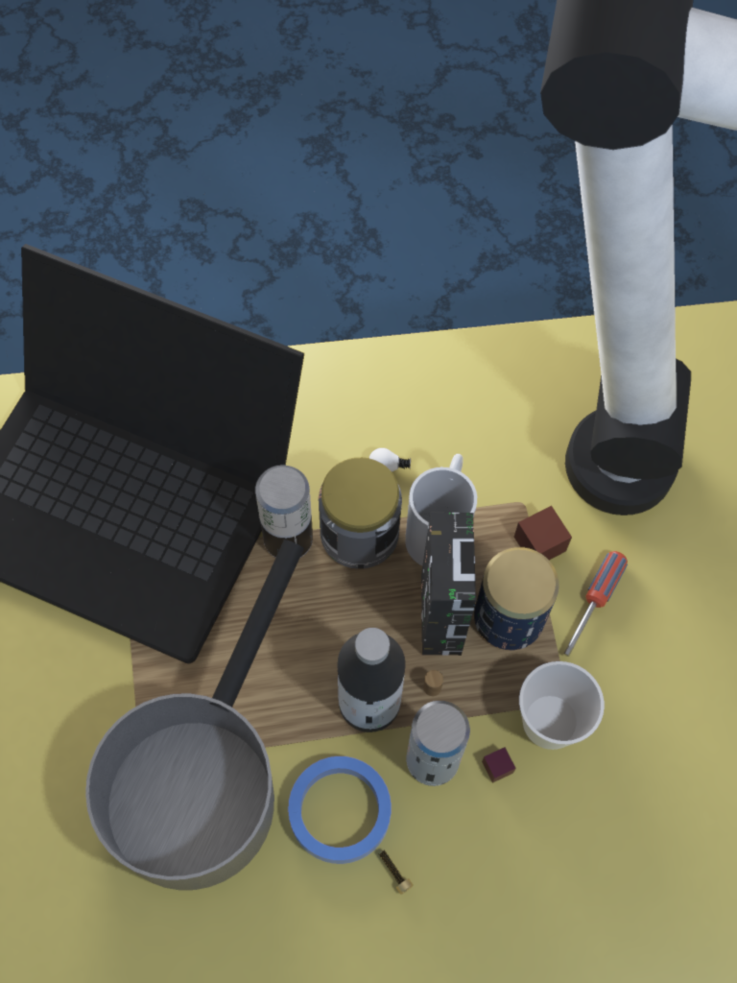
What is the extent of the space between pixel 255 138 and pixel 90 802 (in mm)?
1558

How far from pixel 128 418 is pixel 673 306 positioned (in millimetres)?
605

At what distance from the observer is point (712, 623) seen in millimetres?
1359

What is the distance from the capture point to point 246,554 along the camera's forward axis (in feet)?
4.496

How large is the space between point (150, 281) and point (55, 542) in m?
1.015

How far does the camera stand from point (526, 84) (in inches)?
97.80

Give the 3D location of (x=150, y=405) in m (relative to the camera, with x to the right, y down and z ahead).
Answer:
(-0.234, -0.092, 1.387)

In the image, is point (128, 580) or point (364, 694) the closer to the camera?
point (364, 694)

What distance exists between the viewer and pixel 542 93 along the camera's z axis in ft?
2.819

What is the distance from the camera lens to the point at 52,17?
2.538 meters

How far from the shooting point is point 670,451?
1.273m

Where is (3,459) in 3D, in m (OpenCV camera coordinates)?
(-0.398, -0.035, 1.411)

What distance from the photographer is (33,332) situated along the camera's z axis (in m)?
1.384

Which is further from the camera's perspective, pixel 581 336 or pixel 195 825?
pixel 581 336

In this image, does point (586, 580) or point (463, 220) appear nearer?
point (586, 580)

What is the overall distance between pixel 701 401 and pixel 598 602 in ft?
0.931

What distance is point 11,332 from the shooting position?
7.371 feet

